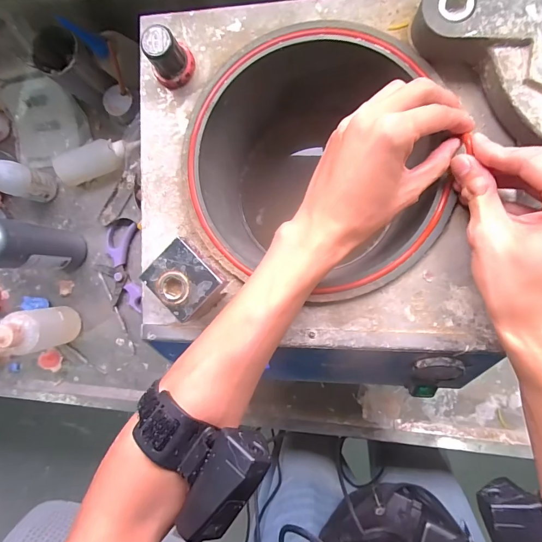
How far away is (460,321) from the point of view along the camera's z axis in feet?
0.909

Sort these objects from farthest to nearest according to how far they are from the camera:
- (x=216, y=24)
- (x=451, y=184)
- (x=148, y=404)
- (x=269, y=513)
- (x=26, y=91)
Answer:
(x=26, y=91), (x=269, y=513), (x=216, y=24), (x=451, y=184), (x=148, y=404)

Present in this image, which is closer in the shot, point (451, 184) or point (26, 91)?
point (451, 184)

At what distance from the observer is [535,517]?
8.55 inches

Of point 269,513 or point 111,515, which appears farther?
point 269,513

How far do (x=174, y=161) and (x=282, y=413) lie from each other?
0.403 m

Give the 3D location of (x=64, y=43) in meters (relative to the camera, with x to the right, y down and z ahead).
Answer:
(-0.281, -0.310, 0.469)

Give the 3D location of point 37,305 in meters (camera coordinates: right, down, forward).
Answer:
(-0.397, 0.058, 0.587)

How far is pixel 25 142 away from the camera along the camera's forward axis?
603 millimetres

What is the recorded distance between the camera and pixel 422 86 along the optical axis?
0.230 metres

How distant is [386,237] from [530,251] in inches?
7.22

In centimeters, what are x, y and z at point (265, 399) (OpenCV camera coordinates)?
(-0.9, 20.2, 54.0)

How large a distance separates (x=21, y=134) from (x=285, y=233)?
0.605 meters

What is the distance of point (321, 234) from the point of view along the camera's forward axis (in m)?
0.239

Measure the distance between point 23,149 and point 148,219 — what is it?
46.2 cm

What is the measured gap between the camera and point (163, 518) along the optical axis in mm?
226

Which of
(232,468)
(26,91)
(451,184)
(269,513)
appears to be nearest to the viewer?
(232,468)

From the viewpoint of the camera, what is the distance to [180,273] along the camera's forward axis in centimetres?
25.6

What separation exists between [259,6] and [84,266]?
479 mm

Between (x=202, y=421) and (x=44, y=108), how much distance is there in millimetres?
623

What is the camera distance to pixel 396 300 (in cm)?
28.4

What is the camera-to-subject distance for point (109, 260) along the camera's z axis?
0.580 m

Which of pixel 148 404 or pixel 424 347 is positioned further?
pixel 424 347
